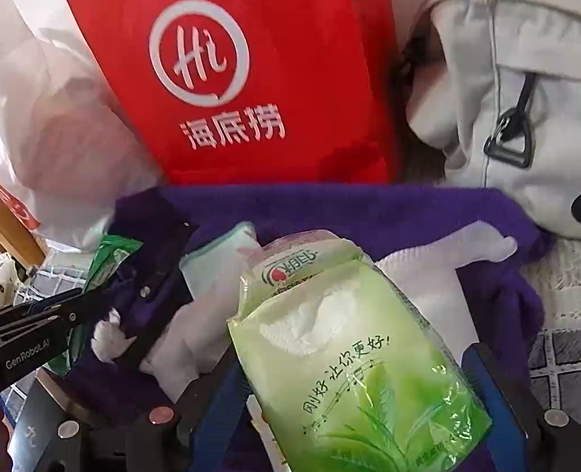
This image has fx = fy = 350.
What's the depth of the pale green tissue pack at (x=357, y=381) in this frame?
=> About 3.3 in
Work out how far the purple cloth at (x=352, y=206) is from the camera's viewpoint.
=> About 10.0 in
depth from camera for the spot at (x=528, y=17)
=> About 5.3 in
